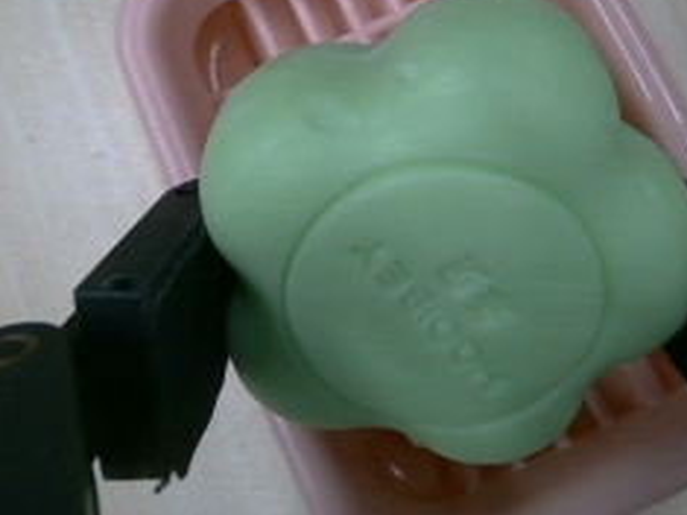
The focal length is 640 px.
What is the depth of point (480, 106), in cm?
6.4
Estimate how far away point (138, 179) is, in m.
0.143
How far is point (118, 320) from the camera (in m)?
0.064
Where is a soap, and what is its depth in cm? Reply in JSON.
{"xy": [454, 223], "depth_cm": 6.5}
